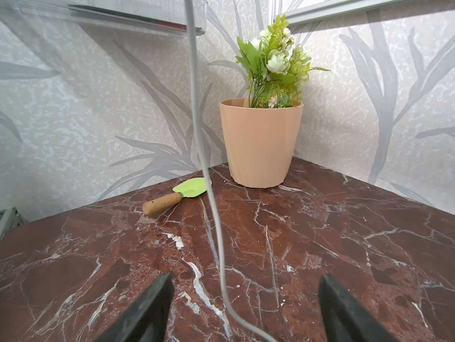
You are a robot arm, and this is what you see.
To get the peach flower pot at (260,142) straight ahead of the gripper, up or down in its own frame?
down
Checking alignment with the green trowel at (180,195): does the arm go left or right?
left
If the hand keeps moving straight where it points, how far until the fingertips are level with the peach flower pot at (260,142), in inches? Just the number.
12.9
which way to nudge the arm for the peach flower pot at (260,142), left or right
right
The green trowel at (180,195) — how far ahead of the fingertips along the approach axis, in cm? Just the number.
29.5
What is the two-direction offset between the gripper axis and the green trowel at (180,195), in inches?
left 5.2, down 5.7
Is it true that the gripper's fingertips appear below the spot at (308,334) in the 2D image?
no
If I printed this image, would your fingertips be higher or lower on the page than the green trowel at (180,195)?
lower
